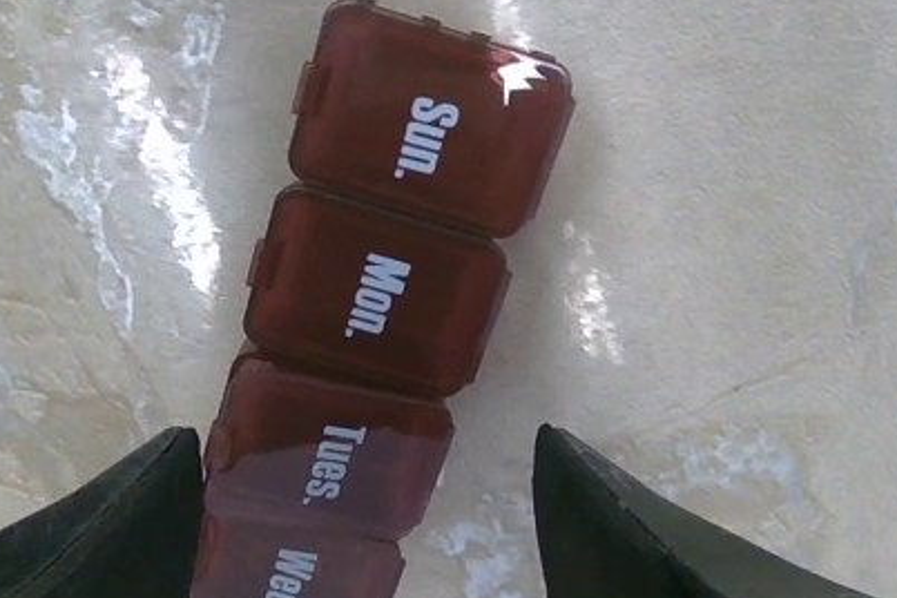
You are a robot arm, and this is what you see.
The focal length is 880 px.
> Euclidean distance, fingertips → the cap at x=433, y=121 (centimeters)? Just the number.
6
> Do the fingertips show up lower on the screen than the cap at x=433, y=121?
yes
